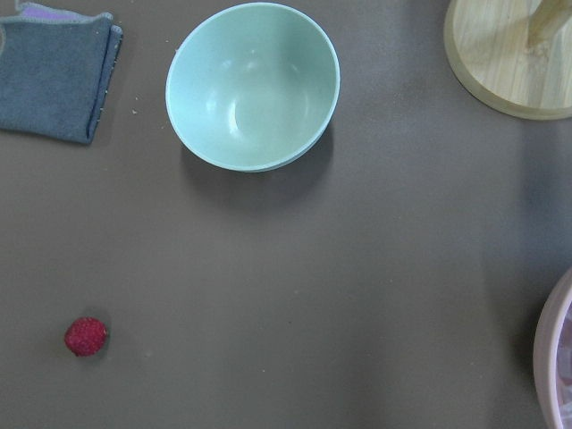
Which one is less deep in the scene, the spot at pixel column 282, row 29 or the spot at pixel column 44, row 235? The spot at pixel column 282, row 29.
Camera distance of the spot at pixel column 248, row 88? Answer in centimeters. 36.5 cm.
distance the spot at pixel column 392, row 188 and the spot at pixel column 556, row 83
Answer in centimeters. 14.9 cm.
If I'm looking through this camera, how far away is the spot at pixel column 392, row 188? Answer in centimeters. 33.9 cm.
